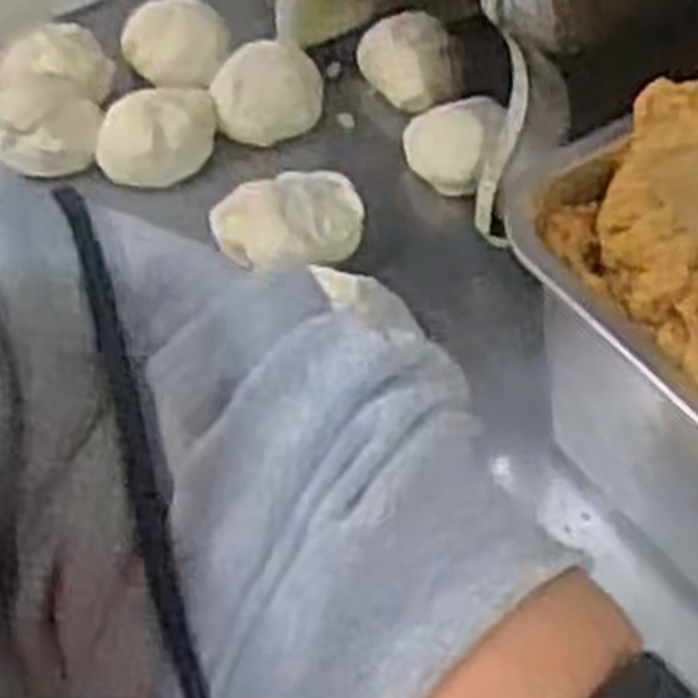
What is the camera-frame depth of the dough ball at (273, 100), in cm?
85.9
